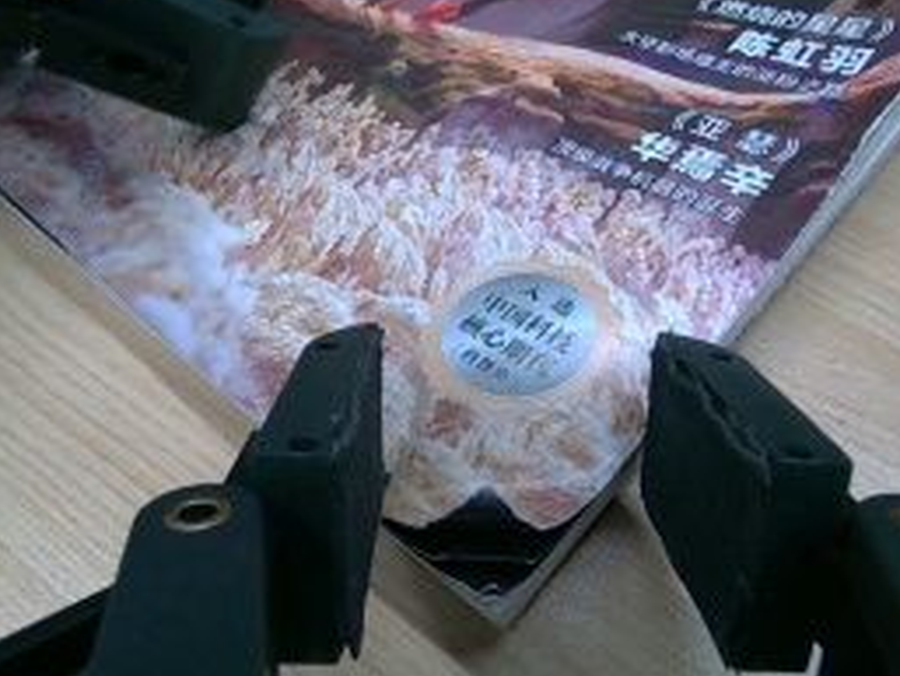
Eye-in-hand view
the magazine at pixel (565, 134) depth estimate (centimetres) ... 14.6
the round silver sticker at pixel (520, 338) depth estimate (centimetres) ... 11.0
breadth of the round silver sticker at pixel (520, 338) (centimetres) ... 2.2
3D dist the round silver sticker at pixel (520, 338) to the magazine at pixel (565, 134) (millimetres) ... 55
